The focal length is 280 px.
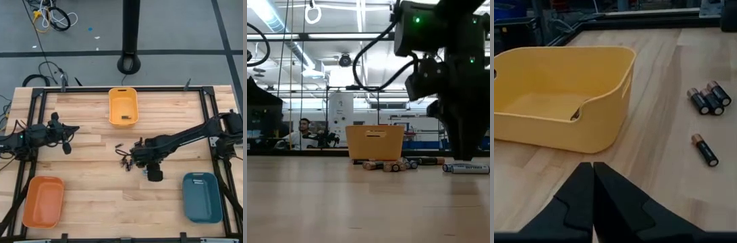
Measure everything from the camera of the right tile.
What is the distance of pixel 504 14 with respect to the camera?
2.998 m

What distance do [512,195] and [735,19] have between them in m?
0.312

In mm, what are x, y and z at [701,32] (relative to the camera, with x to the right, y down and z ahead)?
(180, -190, 630)

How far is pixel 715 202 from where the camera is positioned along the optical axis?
24.9cm

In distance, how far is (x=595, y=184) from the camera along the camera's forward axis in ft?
0.277

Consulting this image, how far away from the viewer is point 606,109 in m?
0.273

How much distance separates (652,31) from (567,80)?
34.4 cm

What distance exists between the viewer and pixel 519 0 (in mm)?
3226

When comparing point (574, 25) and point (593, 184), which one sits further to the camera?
point (574, 25)

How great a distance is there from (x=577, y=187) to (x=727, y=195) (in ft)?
0.694

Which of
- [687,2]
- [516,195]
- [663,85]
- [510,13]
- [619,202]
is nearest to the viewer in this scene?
[619,202]

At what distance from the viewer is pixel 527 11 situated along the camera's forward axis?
127.57 inches

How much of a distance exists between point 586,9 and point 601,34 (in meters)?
2.524

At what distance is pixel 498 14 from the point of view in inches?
118.11

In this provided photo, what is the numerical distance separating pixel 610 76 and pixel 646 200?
317 millimetres

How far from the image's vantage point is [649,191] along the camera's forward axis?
0.855 ft

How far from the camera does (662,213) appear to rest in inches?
2.66

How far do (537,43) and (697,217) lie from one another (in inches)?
94.19

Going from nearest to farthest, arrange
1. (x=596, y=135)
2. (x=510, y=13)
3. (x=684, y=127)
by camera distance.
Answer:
(x=596, y=135) < (x=684, y=127) < (x=510, y=13)

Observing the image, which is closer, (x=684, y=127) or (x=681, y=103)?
(x=684, y=127)

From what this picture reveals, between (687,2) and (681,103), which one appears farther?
(687,2)

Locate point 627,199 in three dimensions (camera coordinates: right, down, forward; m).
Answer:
(0.003, 0.021, 0.074)

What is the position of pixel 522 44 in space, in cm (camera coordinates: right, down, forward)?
(-81.8, -68.2, 232.6)
